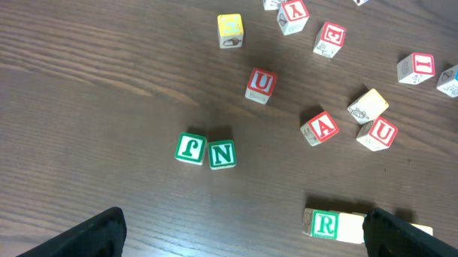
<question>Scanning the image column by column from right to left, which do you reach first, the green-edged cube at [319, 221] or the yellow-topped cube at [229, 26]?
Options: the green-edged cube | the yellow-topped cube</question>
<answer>the green-edged cube</answer>
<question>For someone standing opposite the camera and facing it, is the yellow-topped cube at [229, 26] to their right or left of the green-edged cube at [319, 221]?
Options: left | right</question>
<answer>right</answer>
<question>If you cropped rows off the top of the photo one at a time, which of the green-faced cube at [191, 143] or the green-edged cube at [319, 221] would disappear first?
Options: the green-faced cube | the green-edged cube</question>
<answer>the green-faced cube</answer>
